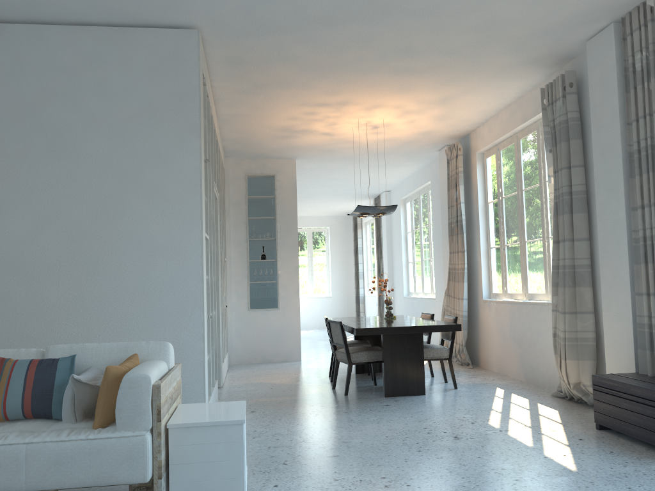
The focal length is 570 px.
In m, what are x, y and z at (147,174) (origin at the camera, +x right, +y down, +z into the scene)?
(-1.38, -0.60, 4.35)

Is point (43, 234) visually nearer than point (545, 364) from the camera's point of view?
Yes

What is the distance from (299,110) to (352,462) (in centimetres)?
430

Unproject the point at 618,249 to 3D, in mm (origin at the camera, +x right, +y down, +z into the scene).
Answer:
(2357, -25, 4599)

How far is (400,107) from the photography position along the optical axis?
665 centimetres

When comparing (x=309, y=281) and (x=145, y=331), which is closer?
(x=145, y=331)

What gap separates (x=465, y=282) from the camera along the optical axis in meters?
7.71

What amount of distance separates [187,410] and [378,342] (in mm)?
4659

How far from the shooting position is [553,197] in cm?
556

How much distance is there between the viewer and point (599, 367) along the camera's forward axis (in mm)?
5091

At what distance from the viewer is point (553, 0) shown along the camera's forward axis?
4239mm

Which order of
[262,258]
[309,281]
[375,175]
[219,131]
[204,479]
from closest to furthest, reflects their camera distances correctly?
[204,479]
[219,131]
[262,258]
[375,175]
[309,281]

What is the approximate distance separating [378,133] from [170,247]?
14.0ft

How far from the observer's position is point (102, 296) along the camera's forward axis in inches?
167

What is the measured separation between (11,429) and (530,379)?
17.3ft

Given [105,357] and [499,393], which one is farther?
[499,393]

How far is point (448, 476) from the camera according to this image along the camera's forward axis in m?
3.35

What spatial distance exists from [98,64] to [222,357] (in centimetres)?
399

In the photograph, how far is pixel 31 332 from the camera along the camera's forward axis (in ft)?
13.7

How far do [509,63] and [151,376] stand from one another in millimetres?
4464

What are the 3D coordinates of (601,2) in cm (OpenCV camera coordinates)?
(207, -190, 429)

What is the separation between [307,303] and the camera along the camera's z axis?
1621 centimetres

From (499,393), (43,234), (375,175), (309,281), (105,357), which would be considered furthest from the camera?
(309,281)
